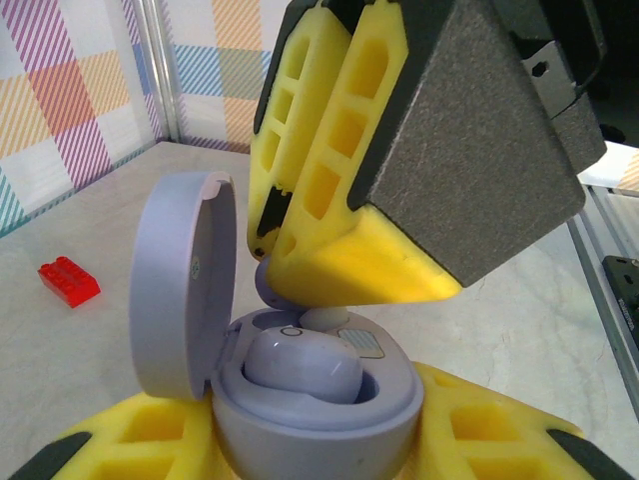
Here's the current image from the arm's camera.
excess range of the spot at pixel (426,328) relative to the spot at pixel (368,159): 0.33 meters.
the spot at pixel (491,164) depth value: 0.07 meters.
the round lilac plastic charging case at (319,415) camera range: 0.06 meters.
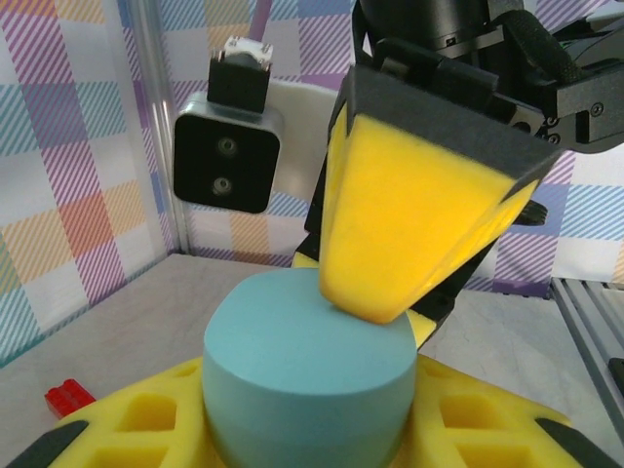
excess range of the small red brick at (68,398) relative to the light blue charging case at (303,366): 0.35 meters.
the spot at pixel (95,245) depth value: 0.66 meters.
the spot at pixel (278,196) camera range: 0.77 meters.
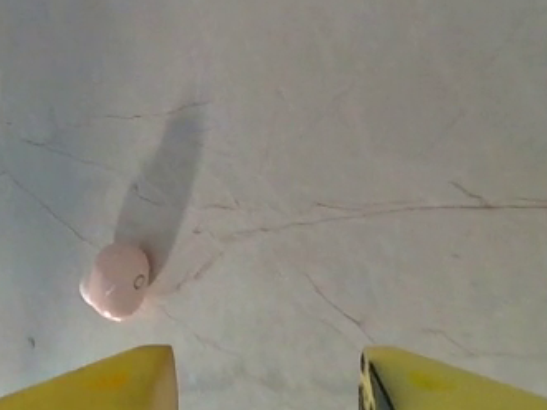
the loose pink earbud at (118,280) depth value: 0.18 meters.
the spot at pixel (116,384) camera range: 0.08 meters.
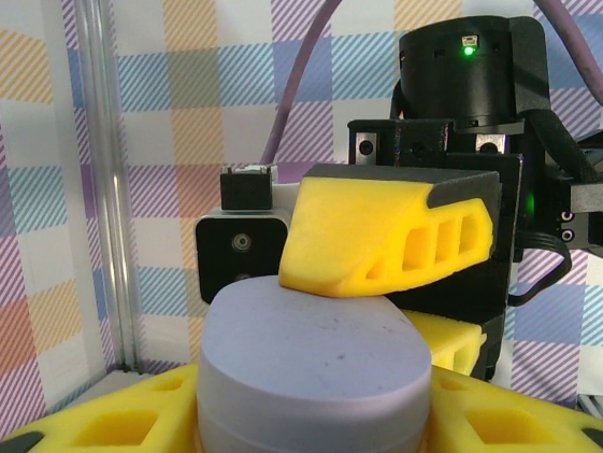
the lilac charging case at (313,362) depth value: 0.06 meters.
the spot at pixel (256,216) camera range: 0.18 meters.
